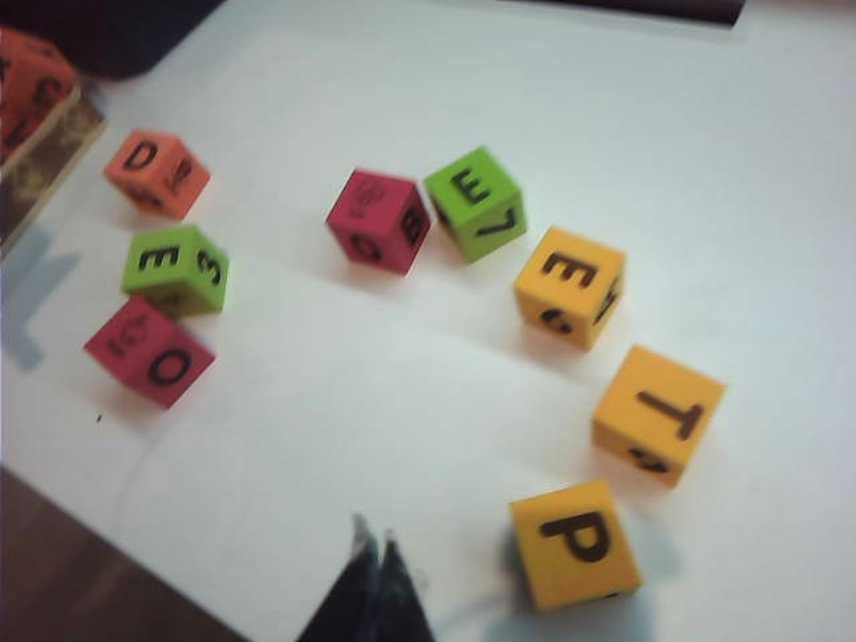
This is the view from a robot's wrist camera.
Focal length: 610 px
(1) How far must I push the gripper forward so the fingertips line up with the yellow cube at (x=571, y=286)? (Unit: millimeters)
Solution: It's 255 mm.
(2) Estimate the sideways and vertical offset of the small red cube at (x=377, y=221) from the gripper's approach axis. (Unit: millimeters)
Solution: You'd move 37 mm left and 78 mm down.
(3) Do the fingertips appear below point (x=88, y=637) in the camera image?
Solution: No.
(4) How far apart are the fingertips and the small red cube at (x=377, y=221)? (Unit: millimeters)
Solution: Looks like 337 mm.
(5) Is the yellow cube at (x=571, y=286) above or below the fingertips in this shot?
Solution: In the shot, the yellow cube at (x=571, y=286) is above the fingertips.
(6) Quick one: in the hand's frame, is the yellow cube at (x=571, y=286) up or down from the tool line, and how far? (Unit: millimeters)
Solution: It's 90 mm down.
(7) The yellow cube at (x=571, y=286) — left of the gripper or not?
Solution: No.
